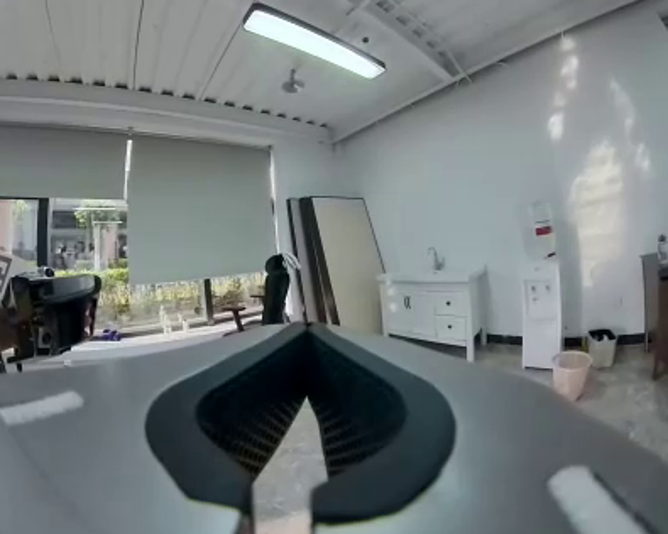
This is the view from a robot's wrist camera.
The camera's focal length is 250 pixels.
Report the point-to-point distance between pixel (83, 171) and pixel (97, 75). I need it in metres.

roughly 0.97 metres

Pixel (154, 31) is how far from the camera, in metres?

roughly 1.08 metres

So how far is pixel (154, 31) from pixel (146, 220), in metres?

roughly 1.78 metres

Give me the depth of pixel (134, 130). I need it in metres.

roughly 1.97 metres

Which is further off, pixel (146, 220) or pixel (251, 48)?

pixel (146, 220)

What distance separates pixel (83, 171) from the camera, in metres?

roughly 1.74 metres

